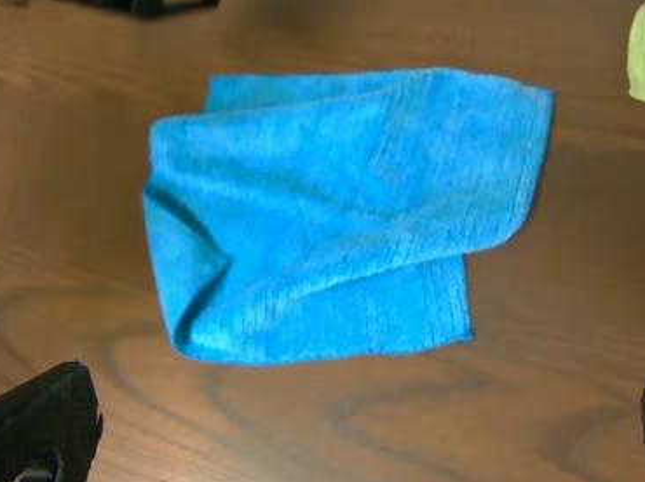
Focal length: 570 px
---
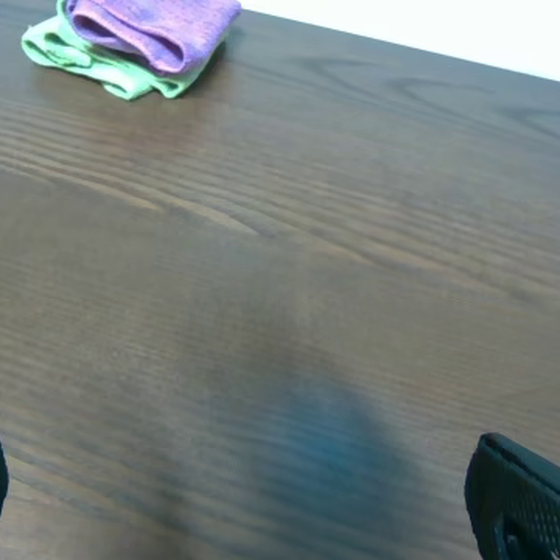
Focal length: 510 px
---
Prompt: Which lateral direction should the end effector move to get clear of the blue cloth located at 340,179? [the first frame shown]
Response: right

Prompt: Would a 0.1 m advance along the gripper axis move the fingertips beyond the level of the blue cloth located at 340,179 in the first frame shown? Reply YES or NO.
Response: NO

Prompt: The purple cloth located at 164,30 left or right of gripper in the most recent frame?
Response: left

